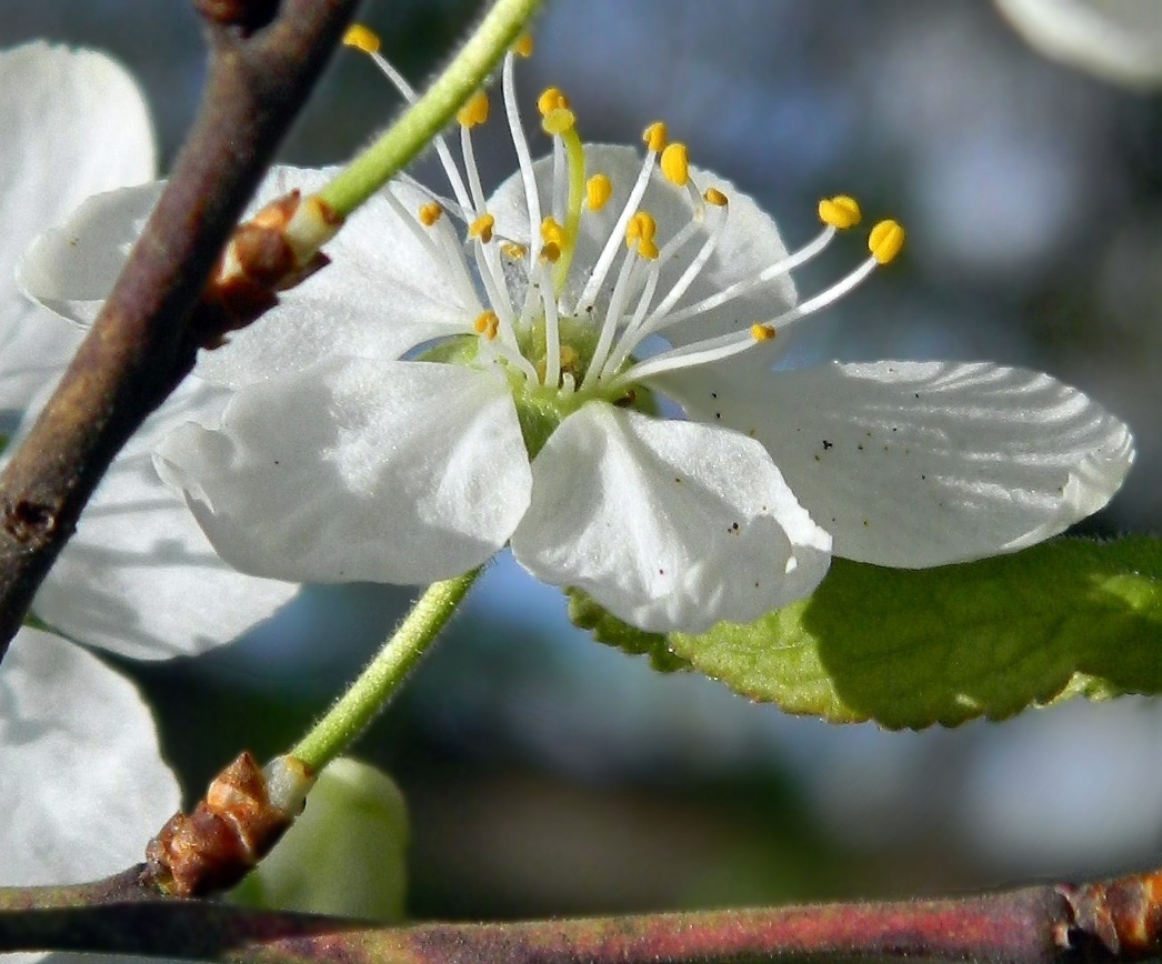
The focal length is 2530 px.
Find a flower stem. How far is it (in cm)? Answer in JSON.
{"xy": [382, 674], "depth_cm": 5.3}
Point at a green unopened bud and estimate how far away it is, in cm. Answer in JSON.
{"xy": [339, 852], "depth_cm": 6.0}
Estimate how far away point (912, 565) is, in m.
0.054
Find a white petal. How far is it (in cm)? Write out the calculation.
Location: (928, 452)
Edges: (665, 389), (1122, 477)
Span in the image = sqrt((1122 - 665)**2 + (477 - 389)**2) = 465 px
Actual span ~ 1.0 cm
Depth = focal length * actual span / span in the image = 2530 * 1.0 / 465 = 5.4 cm
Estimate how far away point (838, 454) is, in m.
0.057
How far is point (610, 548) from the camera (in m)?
0.053
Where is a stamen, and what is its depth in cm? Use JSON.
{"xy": [772, 328], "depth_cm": 5.8}
